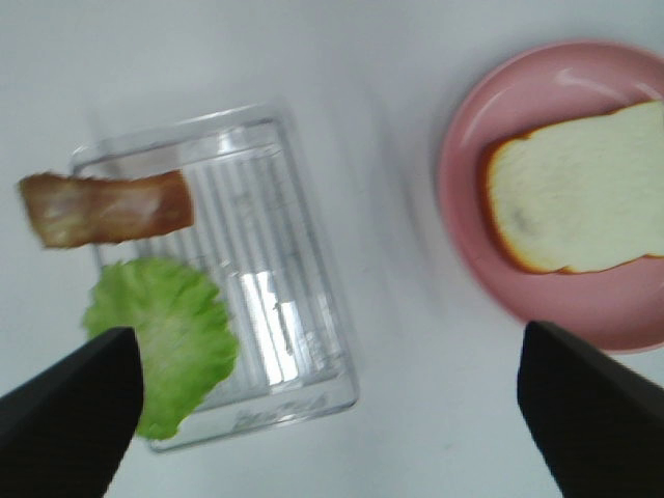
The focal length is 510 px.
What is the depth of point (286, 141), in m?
0.356
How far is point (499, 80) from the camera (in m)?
0.347
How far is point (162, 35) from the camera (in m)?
0.357
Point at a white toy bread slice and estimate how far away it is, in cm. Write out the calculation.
Pixel: (575, 187)
Edges: (566, 122), (601, 270)
Size in pixels = √((601 − 566)² + (270 − 122)²) = 152 px
Real size ≈ 9.8 cm
Depth = focal length × real size / size in pixels = 510 × 9.8 / 152 = 32.9 cm
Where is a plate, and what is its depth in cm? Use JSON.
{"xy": [577, 78], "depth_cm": 34.6}
